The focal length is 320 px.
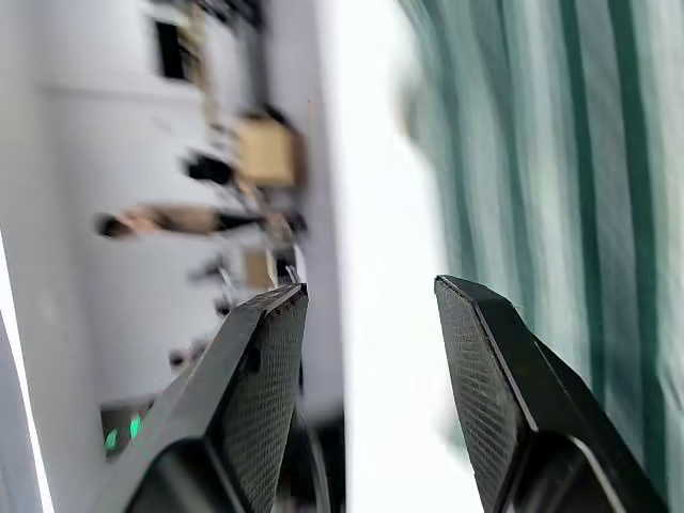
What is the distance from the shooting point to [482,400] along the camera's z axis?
2.63 inches

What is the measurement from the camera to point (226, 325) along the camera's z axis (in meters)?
0.07

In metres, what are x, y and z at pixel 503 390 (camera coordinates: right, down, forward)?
(0.027, 0.021, 0.058)

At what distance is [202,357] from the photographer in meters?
0.06

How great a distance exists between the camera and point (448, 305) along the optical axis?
89mm

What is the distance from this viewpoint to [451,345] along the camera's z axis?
0.295ft

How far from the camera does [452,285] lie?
0.285ft

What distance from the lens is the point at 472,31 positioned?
199 millimetres

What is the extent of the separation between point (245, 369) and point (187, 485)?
2.0cm

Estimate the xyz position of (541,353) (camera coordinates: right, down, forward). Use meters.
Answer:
(0.036, 0.015, 0.061)

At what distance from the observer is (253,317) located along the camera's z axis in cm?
7.0

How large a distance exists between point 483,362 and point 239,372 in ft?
0.16

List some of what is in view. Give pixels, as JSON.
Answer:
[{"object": "striped cloth", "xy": [556, 160]}]
